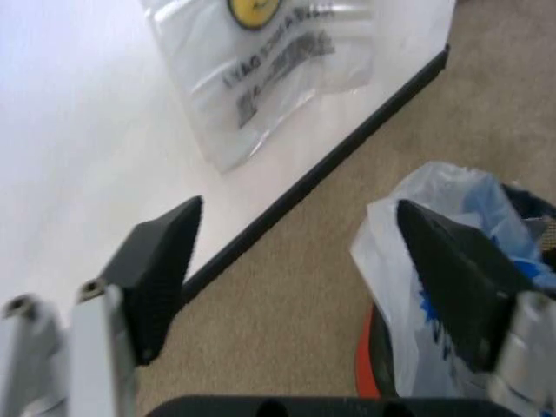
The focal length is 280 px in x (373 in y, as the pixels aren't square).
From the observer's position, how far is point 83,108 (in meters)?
0.370

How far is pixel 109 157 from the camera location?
0.425 m

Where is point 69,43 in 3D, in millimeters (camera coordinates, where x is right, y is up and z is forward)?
(-247, 148, 328)

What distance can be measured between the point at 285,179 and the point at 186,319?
0.328 meters

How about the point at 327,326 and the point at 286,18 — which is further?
the point at 327,326

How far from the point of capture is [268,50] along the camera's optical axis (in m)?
0.411

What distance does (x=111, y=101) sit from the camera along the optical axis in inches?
15.21

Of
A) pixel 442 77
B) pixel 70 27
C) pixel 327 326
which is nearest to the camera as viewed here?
pixel 70 27

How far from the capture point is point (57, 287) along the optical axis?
0.486 metres

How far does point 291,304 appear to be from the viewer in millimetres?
605

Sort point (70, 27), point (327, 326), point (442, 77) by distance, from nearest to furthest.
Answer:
1. point (70, 27)
2. point (327, 326)
3. point (442, 77)

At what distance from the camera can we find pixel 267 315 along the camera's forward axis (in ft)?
1.984

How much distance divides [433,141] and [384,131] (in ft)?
0.399

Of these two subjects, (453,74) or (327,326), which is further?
(453,74)

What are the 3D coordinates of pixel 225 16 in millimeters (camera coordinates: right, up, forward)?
(-65, 181, 349)

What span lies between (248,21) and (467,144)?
0.618 m

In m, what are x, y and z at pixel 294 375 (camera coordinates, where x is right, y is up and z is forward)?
(0.032, -0.242, 0.549)

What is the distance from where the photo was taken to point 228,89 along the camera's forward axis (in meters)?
0.401

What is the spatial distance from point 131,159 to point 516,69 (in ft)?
3.256

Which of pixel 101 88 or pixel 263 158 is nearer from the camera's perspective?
pixel 101 88

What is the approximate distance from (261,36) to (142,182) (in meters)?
0.270

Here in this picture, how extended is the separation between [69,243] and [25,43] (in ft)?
0.799

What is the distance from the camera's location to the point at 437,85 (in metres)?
0.803
